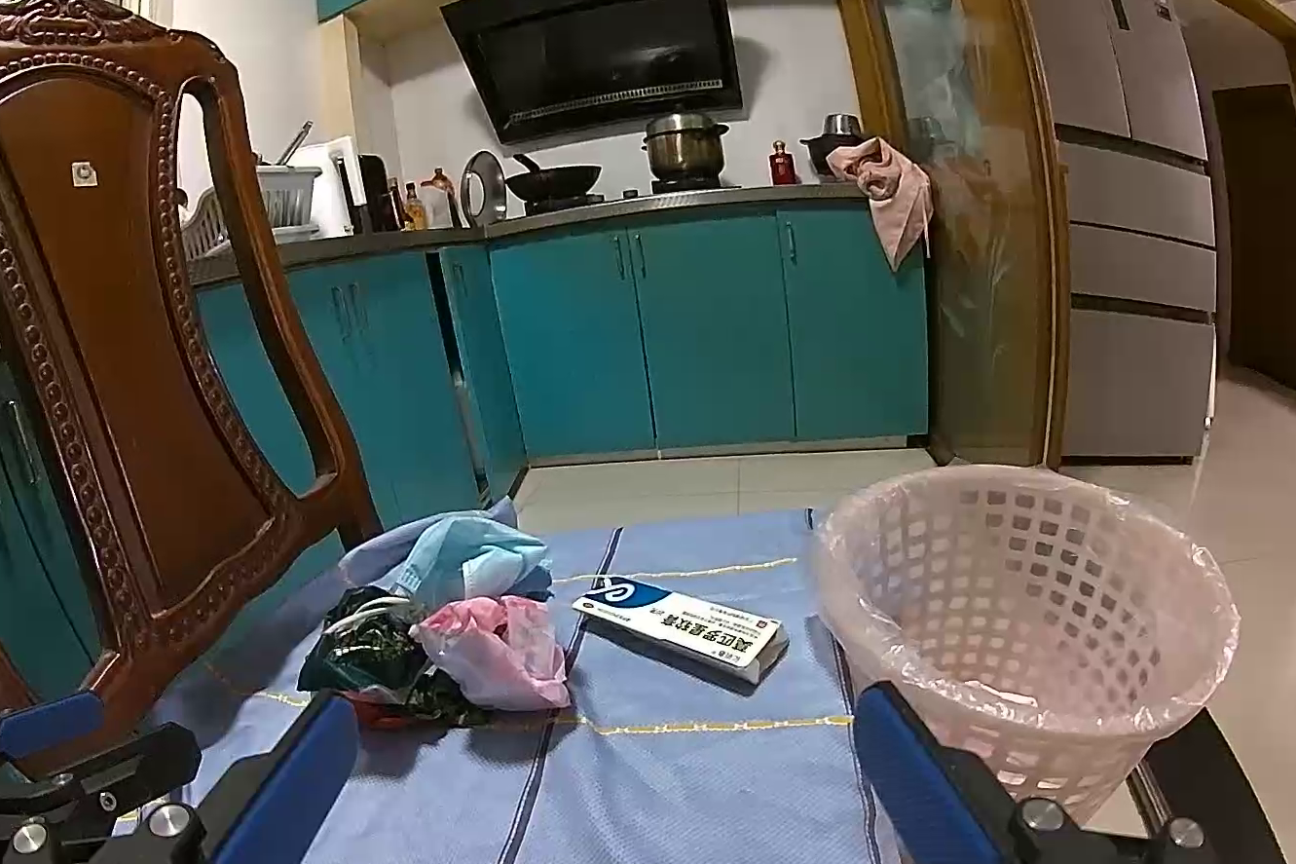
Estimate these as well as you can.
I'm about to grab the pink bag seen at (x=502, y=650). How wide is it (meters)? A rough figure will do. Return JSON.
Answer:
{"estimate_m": 0.06}
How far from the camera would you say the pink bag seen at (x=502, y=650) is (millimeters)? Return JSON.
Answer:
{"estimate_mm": 278}
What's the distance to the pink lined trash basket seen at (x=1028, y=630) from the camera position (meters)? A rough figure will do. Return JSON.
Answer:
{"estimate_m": 0.40}
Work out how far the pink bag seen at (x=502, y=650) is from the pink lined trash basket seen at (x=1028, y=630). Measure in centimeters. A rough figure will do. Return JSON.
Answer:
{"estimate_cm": 42}
